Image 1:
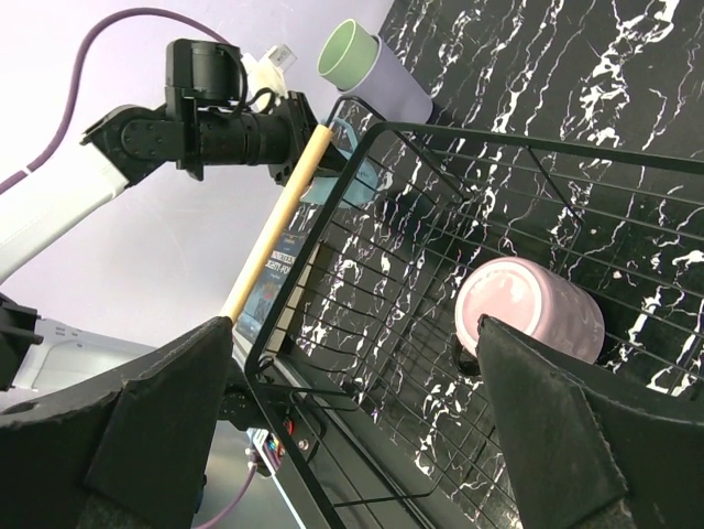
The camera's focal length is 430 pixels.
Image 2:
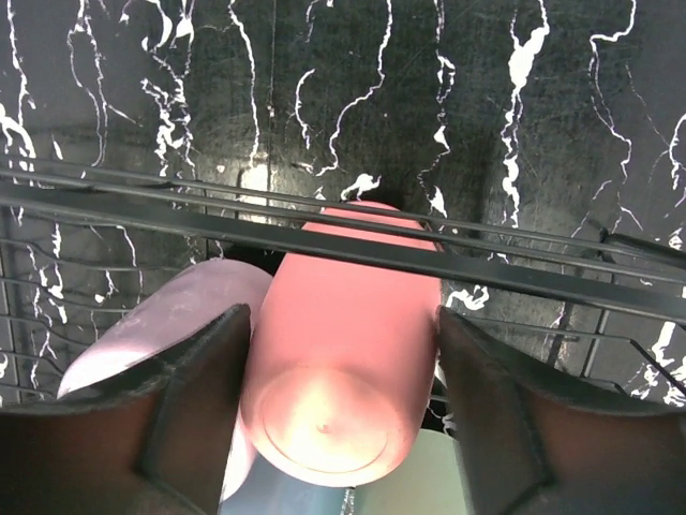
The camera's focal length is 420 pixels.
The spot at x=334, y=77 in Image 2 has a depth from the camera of 8.5 inches.
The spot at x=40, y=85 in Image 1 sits 24.2 inches from the camera.
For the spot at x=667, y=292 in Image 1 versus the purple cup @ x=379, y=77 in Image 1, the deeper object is the purple cup @ x=379, y=77 in Image 1.
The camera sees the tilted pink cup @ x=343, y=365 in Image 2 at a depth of 4.3 inches.
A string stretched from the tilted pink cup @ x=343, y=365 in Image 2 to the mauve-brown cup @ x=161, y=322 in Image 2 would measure 4.2 inches.
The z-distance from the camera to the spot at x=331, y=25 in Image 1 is 31.6 inches.
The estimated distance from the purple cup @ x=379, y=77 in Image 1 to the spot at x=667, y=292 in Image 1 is 15.7 inches.
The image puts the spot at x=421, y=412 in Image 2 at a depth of 4.8 inches.
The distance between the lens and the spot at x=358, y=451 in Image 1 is 20.4 inches.
